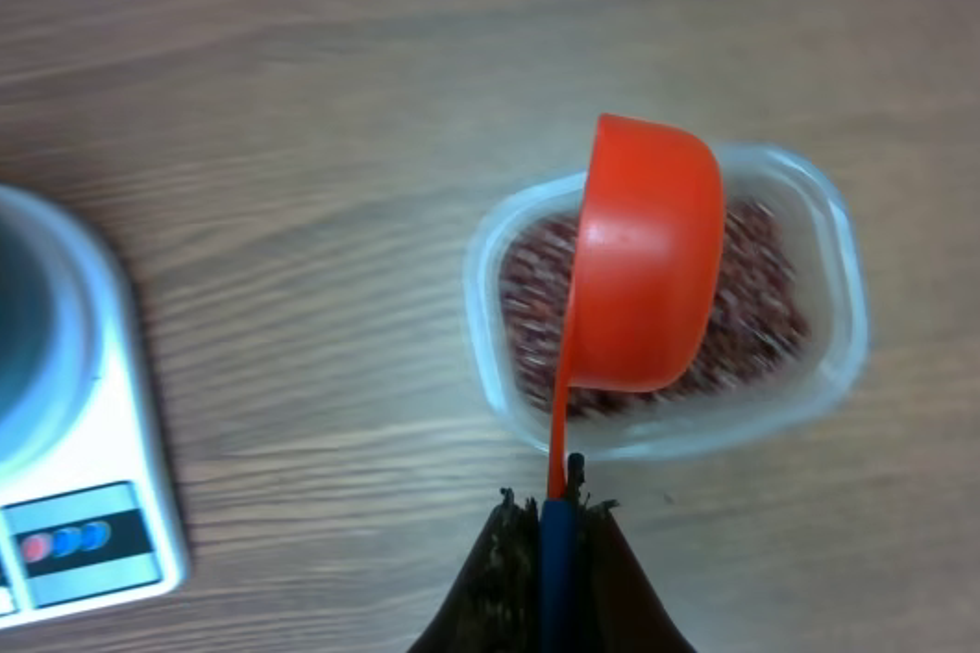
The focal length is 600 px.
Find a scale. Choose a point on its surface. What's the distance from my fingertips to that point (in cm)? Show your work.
Where the fingertips would meet: at (568, 538), depth ≈ 9.5 cm
Scale: at (84, 542), depth ≈ 29.5 cm
Ahead = object depth - fingertip depth = 29.5 - 9.5 = 20.0 cm
Right of the fingertips ≈ -24.1 cm
Down from the fingertips ≈ 7.7 cm
Distance = sqrt(ahead^2 + right^2 + down^2) = sqrt(20.0^2 + (-24.1)^2 + 7.7^2) = 32.3 cm
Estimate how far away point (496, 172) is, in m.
0.32
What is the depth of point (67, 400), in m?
0.28
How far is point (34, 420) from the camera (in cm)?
27.6
